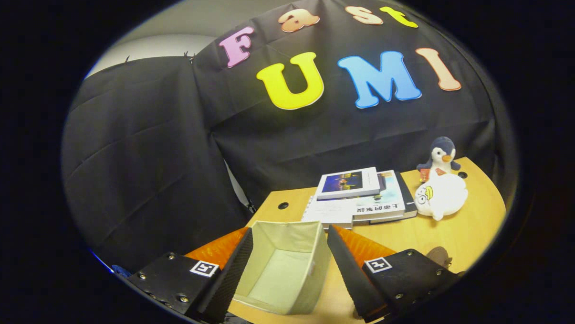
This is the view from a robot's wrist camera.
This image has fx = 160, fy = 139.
**Question:** Which of the spot at pixel (397, 206) or the spot at pixel (412, 103) is the shorter distance from the camera?
**Answer:** The spot at pixel (397, 206).

**Question:** What is the distance between the camera and the cream fabric storage box at (285, 266) in metres?
**Answer:** 0.367 metres.

**Question:** what's the real distance the cream fabric storage box at (285, 266) to the spot at pixel (400, 79)
[metres]
**Answer:** 0.947 metres.

**Question:** Note to self: check how much farther the spot at pixel (235, 167) is from the camera than the spot at pixel (400, 79). [metres]
**Answer:** 0.561 metres.

**Question:** Find the distance between the spot at pixel (213, 108) and the spot at pixel (246, 67). [metres]
**Answer:** 0.367 metres.

**Question:** How far is the spot at pixel (213, 108) from me, looking through this camera in metres?
**Answer:** 0.866 metres.

